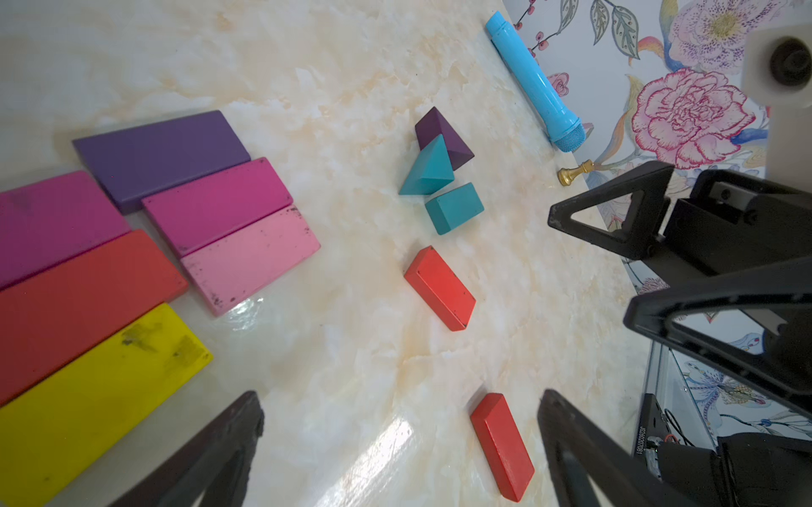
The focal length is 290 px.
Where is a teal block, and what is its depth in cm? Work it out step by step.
Position in the image: (452, 208)
Endpoints: (447, 192), (462, 223)
Apparent span = √((462 - 447)² + (223 - 192)²) = 34 px
Real span ≈ 2.9 cm
Depth = focal length · real span / apparent span = 290 · 2.9 / 34 = 24.7 cm
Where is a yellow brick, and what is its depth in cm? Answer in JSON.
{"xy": [66, 421], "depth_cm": 9.5}
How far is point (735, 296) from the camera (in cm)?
10.6
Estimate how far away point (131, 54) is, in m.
0.15
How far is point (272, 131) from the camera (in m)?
0.18
